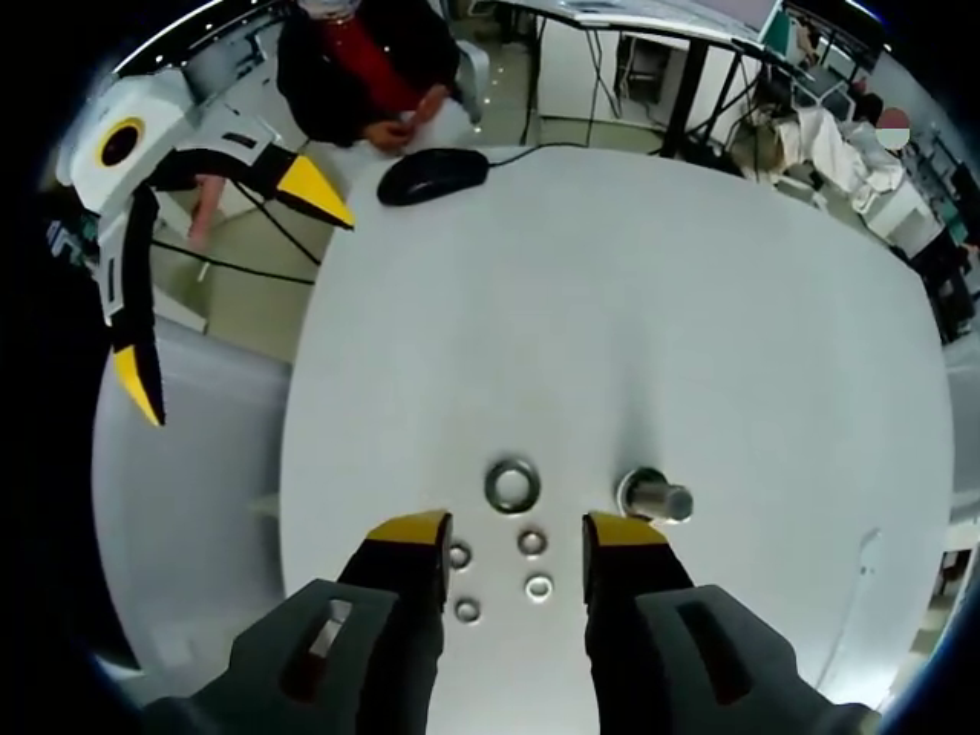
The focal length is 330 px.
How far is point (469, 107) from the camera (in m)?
0.74
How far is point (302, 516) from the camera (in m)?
0.20
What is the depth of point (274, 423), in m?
0.23
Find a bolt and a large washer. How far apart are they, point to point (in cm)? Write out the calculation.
Bolt: pixel (656, 495), depth ≈ 13.8 cm
Large washer: pixel (512, 486), depth ≈ 19.6 cm
Gap in the image plane ≈ 6.9 cm
Depth gap = 19.6 - 13.8 = 5.8 cm
Distance = √(gap in the image plane² + depth gap²) = √(6.9² + 5.8²) = 9.0 cm
